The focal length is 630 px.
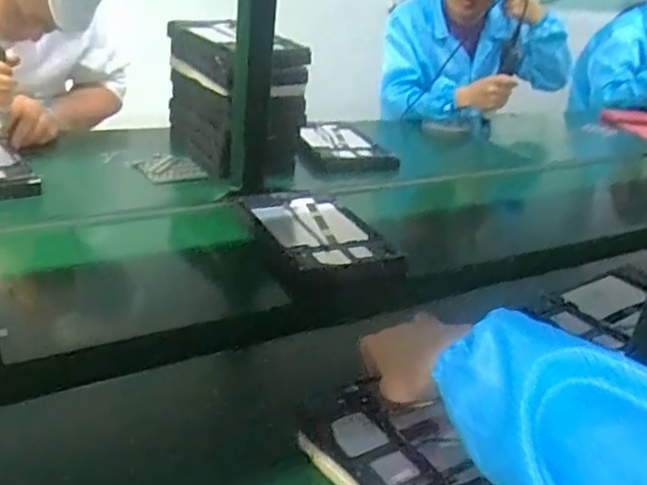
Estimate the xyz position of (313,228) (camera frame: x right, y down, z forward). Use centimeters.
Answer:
(-1.3, -2.0, 88.1)

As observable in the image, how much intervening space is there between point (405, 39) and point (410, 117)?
0.20 m

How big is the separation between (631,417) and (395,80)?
135.1cm

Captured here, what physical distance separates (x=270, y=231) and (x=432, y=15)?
985 mm

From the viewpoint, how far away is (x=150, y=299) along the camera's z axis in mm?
1300

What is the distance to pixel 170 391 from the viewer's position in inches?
37.22

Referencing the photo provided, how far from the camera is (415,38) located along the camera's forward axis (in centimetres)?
158.8

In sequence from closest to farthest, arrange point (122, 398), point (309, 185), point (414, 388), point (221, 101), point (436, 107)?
point (414, 388)
point (122, 398)
point (221, 101)
point (309, 185)
point (436, 107)

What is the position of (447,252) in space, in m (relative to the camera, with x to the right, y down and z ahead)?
(0.309, 0.026, 1.570)

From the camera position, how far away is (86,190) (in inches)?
45.50

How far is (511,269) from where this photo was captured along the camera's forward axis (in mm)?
914

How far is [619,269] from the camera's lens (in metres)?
0.78

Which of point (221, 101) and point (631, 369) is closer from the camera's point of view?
point (631, 369)

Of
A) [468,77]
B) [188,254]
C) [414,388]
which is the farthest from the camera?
[468,77]

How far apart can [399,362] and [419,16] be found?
1.26 m

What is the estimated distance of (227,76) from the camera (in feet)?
3.27

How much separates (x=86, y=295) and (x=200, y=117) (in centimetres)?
41.6

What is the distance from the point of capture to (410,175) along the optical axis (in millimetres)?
1614

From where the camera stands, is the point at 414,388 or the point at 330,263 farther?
the point at 330,263

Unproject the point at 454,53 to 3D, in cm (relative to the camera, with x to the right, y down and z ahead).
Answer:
(32.2, -46.6, 155.4)

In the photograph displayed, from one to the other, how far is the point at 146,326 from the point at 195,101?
0.48m

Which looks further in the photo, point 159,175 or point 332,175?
point 332,175

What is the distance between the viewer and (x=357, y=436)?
521 millimetres
